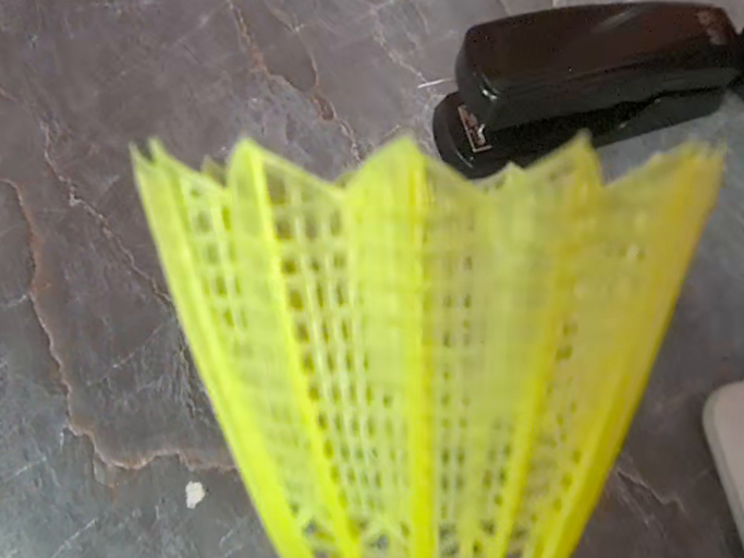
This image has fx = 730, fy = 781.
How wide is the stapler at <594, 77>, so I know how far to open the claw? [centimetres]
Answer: 4.8
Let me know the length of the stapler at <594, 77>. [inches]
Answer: 4.1
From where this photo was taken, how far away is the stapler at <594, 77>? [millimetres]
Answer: 227
